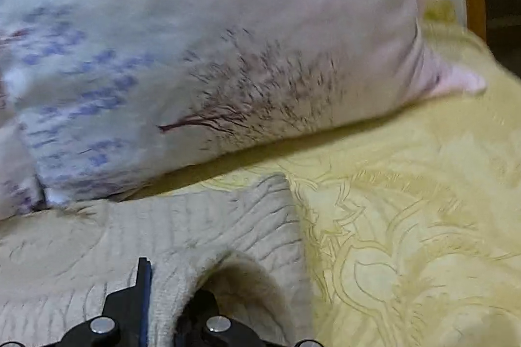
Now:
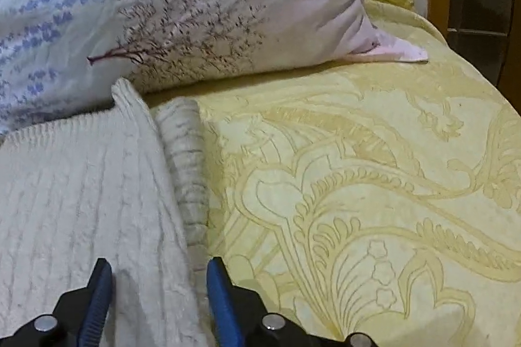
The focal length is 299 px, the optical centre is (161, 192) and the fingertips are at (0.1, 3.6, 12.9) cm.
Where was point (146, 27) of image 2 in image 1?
[223, 90]
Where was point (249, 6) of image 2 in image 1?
[330, 60]
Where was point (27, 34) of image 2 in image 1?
[84, 100]
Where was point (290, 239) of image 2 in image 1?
[389, 324]
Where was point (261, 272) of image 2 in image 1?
out of view
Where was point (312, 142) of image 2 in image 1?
[401, 211]
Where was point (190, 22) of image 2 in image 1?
[270, 83]
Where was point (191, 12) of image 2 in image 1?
[271, 71]
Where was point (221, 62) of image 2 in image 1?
[301, 122]
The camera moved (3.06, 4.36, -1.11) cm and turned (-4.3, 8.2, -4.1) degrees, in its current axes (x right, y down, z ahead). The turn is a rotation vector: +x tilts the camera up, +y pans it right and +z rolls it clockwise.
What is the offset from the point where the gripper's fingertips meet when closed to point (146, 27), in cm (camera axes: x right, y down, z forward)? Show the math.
Match in image 1: (223, 90)
Lens distortion: too large to triangulate
Estimated depth ≈ 19.9 cm
Right of the camera ≈ -1.1 cm
Down from the camera ≈ -12.4 cm
From the fingertips = (right, down, depth) − fingertips = (-1.1, -12.4, 19.9) − (0.1, 3.6, 12.9) = (-1.2, -16.0, 7.0) cm
Is that point where the fingertips would close? no
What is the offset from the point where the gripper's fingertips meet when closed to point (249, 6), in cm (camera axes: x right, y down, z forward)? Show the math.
Match in image 1: (330, 60)
Lens distortion: too large to triangulate
Estimated depth ≈ 18.1 cm
Right of the camera ≈ 6.5 cm
Down from the camera ≈ -13.7 cm
From the fingertips = (right, down, depth) − fingertips = (6.5, -13.7, 18.1) − (0.1, 3.6, 12.9) = (6.4, -17.3, 5.2) cm
Is that point where the fingertips would close? no
